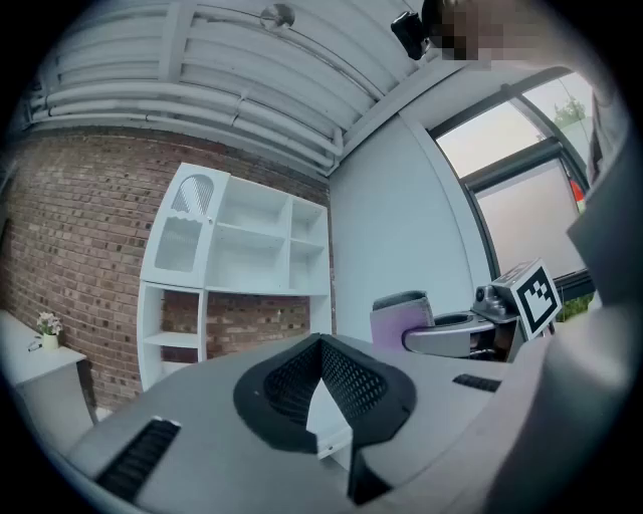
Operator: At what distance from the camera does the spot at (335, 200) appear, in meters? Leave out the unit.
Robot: 1.587
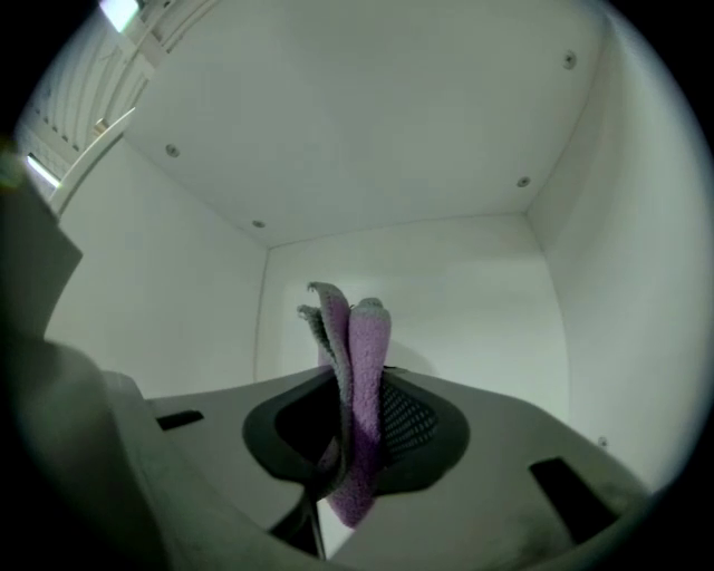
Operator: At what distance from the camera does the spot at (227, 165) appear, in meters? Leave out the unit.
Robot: 0.113
